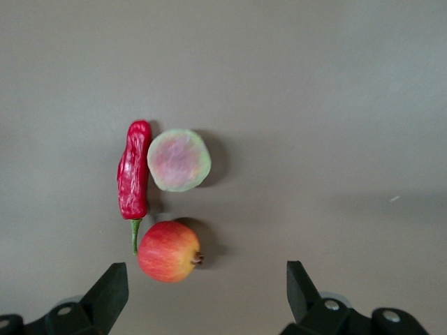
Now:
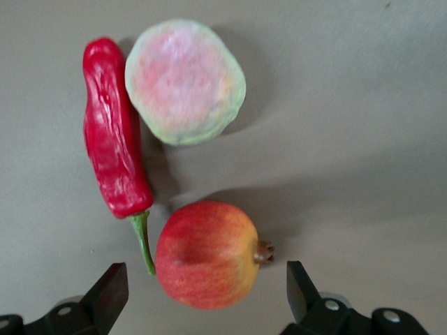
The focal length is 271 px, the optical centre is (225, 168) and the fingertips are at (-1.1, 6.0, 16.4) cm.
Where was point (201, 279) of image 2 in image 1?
[159, 263]
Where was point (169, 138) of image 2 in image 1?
[162, 188]
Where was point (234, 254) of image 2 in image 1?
[179, 255]
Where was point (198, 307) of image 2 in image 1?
[154, 277]
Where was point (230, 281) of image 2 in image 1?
[174, 268]
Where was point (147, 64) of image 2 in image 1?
[159, 153]
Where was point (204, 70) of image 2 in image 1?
[186, 163]
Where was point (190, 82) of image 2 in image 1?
[177, 167]
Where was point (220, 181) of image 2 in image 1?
[187, 212]
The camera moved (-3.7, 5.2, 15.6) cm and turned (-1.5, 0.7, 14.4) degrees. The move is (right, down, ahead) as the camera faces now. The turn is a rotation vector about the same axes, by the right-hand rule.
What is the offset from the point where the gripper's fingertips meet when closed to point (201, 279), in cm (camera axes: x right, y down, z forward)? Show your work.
In image 1: (159, 263)
Lens distortion: small, but the parallax is too slight for a reliable depth
Depth by eye ≈ 17.2 cm
Right of the camera = (x − centre x) × depth / focal length = (201 − 225) × 17.2 / 271 = -1.5 cm
Down from the camera = (y − centre y) × depth / focal length = (279 − 168) × 17.2 / 271 = 7.0 cm
Offset = (right, down, depth) − fingertips = (-1.5, 7.0, 17.2) − (-1.1, 6.0, 16.4) = (-0.4, 1.0, 0.8) cm
Between the fingers? maybe
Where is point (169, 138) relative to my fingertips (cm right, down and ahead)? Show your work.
In image 1: (162, 188)
Lens distortion: small
Without the rotation = (162, 188) rotated by (1.5, -0.7, -14.4) degrees = (165, 196)
Shift in y = 196 − 138 = 58 px
Pixels from centre = 196 − 168 = 28 px
Depth = (focal length × move down − pixels from centre × move ahead) / shift = (271 × 5.2 − 28 × 15.6) / 58 = (1409.2 − 436.8) / 58 = 972.4 / 58 = 16.8 cm
Right of the camera = (x − centre x) × depth / focal length = (169 − 225) × 16.8 / 271 = -3.5 cm
Down from the camera = (y − centre y) × depth / focal length = (138 − 168) × 16.8 / 271 = -1.9 cm
Offset = (right, down, depth) − fingertips = (-3.5, -1.9, 16.8) − (-1.1, 6.0, 16.4) = (-2.4, -7.9, 0.4) cm
Between the fingers? no
